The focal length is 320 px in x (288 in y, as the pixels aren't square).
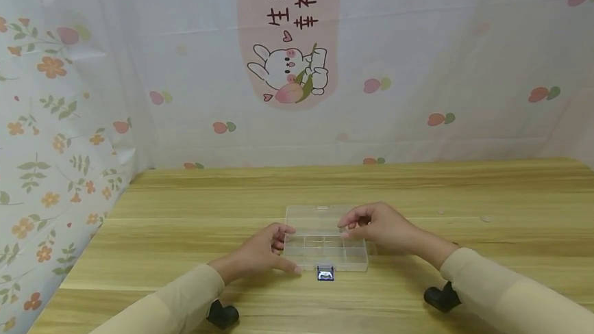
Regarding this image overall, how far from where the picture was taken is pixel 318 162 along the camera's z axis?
76.2 centimetres

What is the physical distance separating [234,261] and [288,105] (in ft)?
1.157

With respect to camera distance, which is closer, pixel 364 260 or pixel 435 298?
pixel 435 298

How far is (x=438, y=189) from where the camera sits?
0.680 meters

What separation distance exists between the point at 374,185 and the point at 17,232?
2.143 feet

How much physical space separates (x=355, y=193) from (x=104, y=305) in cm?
50.5

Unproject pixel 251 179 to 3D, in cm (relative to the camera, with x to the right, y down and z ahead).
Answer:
(-10.4, 3.2, 73.1)

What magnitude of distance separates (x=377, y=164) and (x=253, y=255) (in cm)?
40.7

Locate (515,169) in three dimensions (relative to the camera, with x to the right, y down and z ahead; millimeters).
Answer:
(456, 5, 716)

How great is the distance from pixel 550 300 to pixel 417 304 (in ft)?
0.587

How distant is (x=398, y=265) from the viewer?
0.529m

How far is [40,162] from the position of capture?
19.66 inches

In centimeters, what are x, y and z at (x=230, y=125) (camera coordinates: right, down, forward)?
(-14.4, -10.0, 68.4)

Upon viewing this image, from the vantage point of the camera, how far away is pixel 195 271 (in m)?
0.423

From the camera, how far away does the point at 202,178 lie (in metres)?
0.744

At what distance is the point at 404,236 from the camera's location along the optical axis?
454 millimetres

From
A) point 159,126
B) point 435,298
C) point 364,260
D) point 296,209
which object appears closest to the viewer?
point 435,298

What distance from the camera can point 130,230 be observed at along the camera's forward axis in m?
0.616

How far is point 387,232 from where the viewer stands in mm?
468

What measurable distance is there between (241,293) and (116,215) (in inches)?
13.77

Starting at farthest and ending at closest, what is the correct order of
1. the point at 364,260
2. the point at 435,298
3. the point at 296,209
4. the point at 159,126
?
the point at 159,126 > the point at 296,209 > the point at 364,260 > the point at 435,298

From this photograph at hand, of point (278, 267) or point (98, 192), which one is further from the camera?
point (98, 192)
